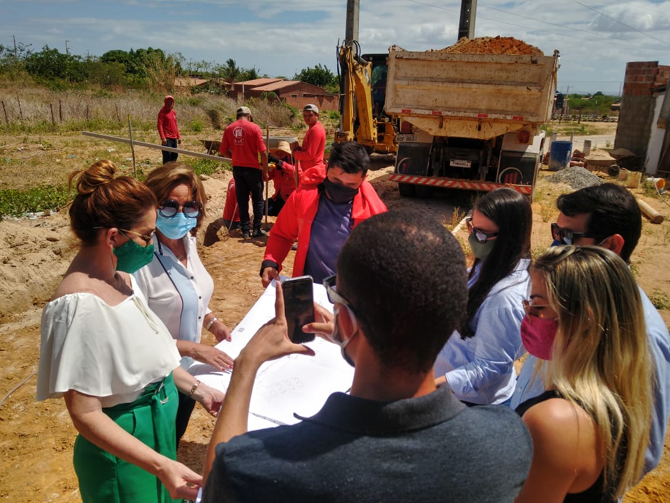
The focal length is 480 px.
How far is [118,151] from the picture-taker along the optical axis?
601 inches

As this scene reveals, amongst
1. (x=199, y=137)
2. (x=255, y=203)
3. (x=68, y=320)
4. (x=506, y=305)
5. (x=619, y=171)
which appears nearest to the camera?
(x=68, y=320)

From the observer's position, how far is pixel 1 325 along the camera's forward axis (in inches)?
203

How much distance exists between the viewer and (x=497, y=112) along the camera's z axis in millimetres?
8593

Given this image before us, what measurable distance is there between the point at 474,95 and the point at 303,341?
8011 millimetres

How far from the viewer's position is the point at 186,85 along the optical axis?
114 feet

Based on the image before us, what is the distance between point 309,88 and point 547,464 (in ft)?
158

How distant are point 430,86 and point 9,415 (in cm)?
790

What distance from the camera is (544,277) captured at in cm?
152

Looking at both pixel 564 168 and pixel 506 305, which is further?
pixel 564 168

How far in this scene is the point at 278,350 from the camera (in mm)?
1378

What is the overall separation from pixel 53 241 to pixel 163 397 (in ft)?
16.1

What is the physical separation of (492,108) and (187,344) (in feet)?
25.5

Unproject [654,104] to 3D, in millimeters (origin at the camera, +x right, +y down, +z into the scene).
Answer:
(11572, -5311, 17539)

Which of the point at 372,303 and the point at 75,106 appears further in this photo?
the point at 75,106

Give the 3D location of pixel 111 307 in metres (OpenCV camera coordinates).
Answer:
(-0.83, 0.21, 1.78)

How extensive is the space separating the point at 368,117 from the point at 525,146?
500 cm

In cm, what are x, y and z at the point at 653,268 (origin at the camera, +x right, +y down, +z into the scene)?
(494, 26, 751)

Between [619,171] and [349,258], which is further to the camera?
[619,171]

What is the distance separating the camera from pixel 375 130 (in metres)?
13.8

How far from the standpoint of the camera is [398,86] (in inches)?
357

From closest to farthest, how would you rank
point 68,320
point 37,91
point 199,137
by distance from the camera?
point 68,320, point 199,137, point 37,91

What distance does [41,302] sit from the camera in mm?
5612
